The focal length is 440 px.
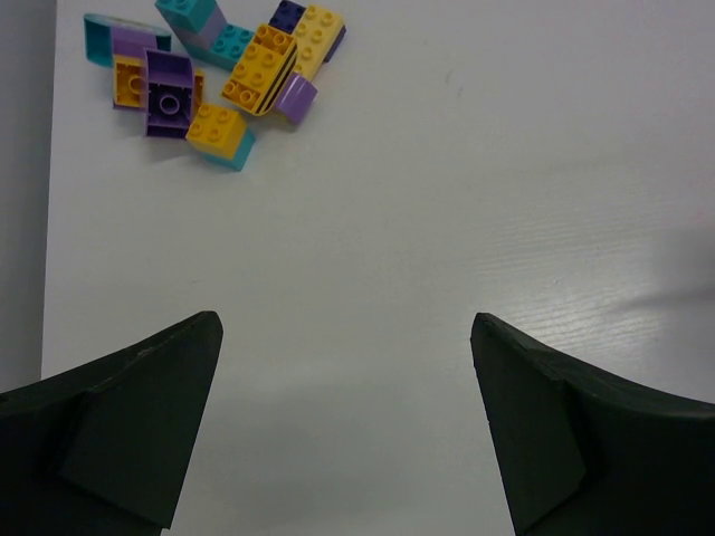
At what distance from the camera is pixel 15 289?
38.0cm

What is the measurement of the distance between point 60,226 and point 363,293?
0.26 metres

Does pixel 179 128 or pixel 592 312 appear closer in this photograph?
pixel 592 312

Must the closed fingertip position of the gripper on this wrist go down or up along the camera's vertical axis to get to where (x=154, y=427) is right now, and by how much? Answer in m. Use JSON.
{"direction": "down", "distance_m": 0.021}

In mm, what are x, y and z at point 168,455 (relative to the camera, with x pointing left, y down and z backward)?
(49, 47, -111)

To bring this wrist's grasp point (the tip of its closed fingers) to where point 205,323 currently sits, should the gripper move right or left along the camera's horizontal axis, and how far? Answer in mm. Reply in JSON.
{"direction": "left", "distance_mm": 44}

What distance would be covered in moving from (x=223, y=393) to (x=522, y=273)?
0.739ft

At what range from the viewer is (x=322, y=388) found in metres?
0.30

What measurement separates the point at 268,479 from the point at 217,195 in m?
0.21

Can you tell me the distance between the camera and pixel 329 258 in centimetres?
32.3

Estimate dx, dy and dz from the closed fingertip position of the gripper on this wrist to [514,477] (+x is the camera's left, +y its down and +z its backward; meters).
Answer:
(-0.045, 0.035, 0.040)

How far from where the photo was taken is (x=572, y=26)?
1.131 feet

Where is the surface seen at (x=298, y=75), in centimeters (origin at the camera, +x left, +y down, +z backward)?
(4.6, -14.8, -32.4)

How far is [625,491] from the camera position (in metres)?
0.07

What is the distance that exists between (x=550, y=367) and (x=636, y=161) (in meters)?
0.29

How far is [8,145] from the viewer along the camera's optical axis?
0.41m

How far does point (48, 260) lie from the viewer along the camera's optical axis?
0.35 meters

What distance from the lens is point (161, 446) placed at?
4.24 inches

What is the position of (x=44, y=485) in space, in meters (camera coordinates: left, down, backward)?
(0.050, 0.034, -0.069)

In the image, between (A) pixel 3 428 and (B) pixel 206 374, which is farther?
(B) pixel 206 374

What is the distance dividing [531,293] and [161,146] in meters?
0.32

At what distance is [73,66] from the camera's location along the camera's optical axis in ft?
1.32

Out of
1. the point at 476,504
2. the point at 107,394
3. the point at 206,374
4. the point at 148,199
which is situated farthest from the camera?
the point at 148,199

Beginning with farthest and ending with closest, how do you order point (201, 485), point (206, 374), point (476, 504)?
point (201, 485) → point (476, 504) → point (206, 374)

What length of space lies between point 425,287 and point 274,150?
16.5cm

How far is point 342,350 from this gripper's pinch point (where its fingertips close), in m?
0.16

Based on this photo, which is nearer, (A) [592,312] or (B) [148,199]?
(A) [592,312]
